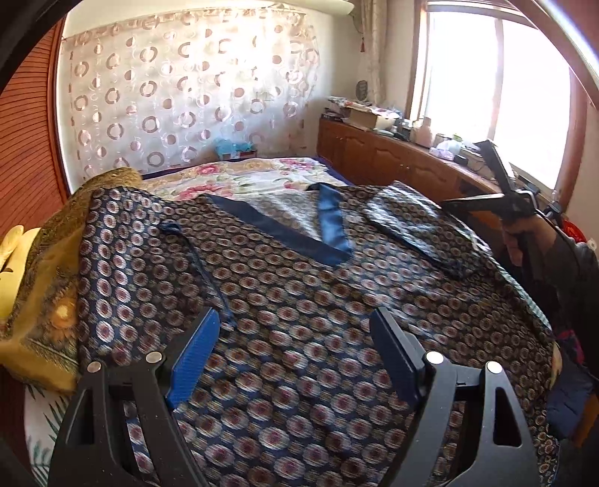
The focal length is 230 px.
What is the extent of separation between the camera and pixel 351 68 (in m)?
1.748

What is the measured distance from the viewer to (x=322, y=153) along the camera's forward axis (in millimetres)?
2130

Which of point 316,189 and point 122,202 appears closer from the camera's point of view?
point 122,202

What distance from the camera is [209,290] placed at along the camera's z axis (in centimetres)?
20.4

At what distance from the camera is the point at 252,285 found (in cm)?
21.9

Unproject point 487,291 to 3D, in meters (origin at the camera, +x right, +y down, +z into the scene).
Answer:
(0.264, 0.054, 0.228)

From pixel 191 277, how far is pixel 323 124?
2200 mm

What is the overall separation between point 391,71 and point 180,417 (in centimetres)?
238.4

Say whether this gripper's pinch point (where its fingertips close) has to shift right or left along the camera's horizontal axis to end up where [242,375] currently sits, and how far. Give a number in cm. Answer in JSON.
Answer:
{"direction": "left", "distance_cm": 3.7}

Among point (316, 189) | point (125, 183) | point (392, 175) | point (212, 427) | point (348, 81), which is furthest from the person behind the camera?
point (348, 81)

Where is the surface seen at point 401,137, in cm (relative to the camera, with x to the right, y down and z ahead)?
(83.9, -88.1, 148.6)

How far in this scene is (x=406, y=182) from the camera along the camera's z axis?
135.8cm

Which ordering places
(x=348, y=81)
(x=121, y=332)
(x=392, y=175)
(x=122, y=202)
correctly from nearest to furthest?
1. (x=121, y=332)
2. (x=122, y=202)
3. (x=392, y=175)
4. (x=348, y=81)

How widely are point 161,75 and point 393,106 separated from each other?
197.8 centimetres

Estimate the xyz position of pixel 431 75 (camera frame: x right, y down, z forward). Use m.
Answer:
(1.133, -1.442, 1.213)

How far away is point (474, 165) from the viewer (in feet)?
3.667

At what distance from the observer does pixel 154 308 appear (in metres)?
0.181

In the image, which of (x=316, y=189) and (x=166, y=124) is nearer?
(x=316, y=189)

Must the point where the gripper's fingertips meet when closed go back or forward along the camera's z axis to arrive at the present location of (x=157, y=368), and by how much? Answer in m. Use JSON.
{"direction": "back", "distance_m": 0.068}

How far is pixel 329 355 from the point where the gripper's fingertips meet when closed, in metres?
0.066

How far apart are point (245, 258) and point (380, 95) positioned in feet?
7.196

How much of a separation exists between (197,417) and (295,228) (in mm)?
245

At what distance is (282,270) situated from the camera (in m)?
0.238

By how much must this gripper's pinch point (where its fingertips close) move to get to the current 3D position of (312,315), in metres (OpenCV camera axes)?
(0.017, 0.021, 0.067)

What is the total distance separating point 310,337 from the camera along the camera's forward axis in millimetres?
179

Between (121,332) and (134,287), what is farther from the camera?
(134,287)

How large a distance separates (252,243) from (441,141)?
5.369 feet
